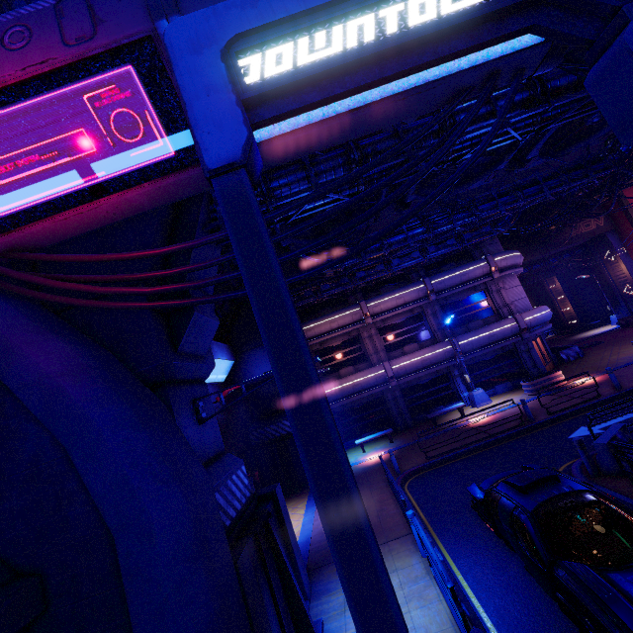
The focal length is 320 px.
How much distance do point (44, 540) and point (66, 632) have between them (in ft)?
3.89

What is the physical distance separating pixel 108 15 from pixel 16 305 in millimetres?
4484

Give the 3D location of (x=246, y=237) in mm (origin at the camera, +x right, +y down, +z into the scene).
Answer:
(-345, -389, 1567)

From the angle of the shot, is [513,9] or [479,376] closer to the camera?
[513,9]

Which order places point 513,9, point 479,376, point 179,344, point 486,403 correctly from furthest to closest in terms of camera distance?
point 479,376, point 486,403, point 179,344, point 513,9

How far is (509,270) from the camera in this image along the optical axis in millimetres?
23219

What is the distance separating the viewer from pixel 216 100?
167 centimetres

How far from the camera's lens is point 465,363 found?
22609 mm

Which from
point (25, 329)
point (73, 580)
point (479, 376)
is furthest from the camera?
point (479, 376)

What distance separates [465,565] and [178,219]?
1087 centimetres

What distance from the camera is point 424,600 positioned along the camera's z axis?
675 cm

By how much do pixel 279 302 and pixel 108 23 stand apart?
4.45 m

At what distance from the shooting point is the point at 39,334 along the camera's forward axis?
486 cm

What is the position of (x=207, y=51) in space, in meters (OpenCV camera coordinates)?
(-0.60, -1.45, 1.73)

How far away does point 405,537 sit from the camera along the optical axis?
9.28 metres

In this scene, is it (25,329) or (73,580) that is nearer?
(73,580)

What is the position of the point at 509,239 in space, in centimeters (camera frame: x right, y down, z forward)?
(1974, -783, 3231)

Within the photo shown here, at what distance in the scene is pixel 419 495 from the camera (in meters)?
12.0

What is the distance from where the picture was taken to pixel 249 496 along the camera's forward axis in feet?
27.3

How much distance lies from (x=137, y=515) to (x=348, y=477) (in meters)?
4.13

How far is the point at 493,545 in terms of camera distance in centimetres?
796

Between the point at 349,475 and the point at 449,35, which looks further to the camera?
the point at 449,35

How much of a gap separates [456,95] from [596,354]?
1067 inches
